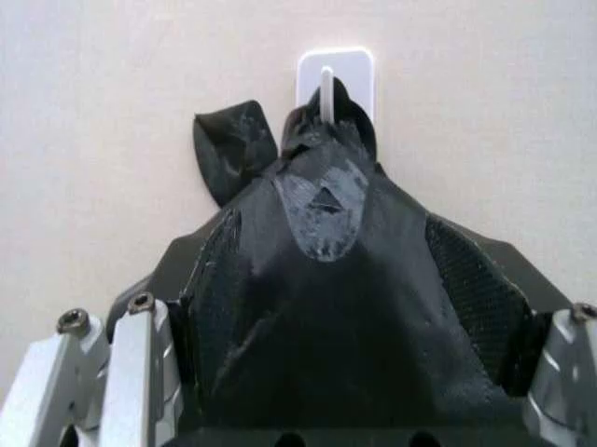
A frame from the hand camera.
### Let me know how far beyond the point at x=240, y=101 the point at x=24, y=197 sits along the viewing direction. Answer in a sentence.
The depth of the point at x=24, y=197 exceeds that of the point at x=240, y=101 by 4.1 cm.

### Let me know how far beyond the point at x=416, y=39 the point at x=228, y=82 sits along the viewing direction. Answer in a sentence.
The depth of the point at x=228, y=82 exceeds that of the point at x=416, y=39 by 3.1 cm.

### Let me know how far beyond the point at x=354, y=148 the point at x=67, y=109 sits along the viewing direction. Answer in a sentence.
The depth of the point at x=67, y=109 exceeds that of the point at x=354, y=148 by 12.0 cm.

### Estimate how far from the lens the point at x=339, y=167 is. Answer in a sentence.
From where the picture was taken, the point at x=339, y=167 is about 12.3 cm away.

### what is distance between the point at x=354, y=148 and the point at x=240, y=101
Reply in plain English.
Straight-line distance, the point at x=354, y=148 to the point at x=240, y=101: 11.5 cm.

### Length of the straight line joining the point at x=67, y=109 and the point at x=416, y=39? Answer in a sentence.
Measured in 3D, the distance from the point at x=67, y=109 to the point at x=416, y=39 is 27.1 cm.

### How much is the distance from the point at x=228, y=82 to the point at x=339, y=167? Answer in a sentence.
The Euclidean distance from the point at x=228, y=82 to the point at x=339, y=167 measures 13.0 cm.

